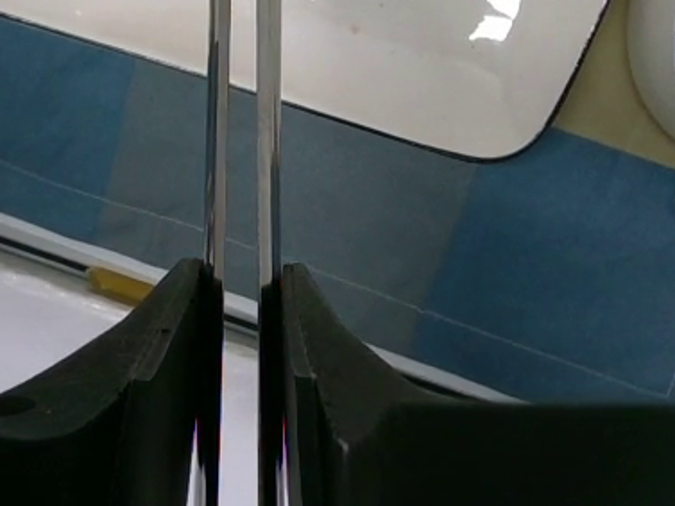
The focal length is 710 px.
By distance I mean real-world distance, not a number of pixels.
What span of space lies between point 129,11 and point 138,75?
2.7cm

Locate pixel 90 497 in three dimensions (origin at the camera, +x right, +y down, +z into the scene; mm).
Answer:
(-24, 24, 68)

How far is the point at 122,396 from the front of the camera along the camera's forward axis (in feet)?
0.265

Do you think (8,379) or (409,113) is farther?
(8,379)

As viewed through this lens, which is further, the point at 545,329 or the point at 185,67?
the point at 545,329

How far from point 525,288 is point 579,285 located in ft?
0.066

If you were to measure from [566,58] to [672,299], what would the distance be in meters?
0.109

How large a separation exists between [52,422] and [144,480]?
31 mm

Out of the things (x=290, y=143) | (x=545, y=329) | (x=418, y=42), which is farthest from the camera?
(x=545, y=329)

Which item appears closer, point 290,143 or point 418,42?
point 418,42

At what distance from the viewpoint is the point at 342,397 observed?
0.081 m

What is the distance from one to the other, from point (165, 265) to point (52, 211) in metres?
0.053

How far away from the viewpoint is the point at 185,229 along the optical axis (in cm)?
28.5

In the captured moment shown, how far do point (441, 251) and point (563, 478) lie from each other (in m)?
0.249

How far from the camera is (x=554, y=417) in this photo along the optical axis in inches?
1.41

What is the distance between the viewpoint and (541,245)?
0.912ft

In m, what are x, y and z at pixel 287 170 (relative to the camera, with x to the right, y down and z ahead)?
(-0.020, -0.032, 0.273)

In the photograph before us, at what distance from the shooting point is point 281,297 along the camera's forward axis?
0.126 meters

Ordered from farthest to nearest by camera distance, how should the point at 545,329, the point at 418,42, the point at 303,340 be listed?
1. the point at 545,329
2. the point at 418,42
3. the point at 303,340

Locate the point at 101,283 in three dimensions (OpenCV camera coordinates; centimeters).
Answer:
(-10.1, 1.3, 29.5)

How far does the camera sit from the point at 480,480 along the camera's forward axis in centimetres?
3.4

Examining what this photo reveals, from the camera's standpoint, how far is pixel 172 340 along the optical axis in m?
0.105

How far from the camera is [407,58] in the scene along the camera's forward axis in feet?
0.801
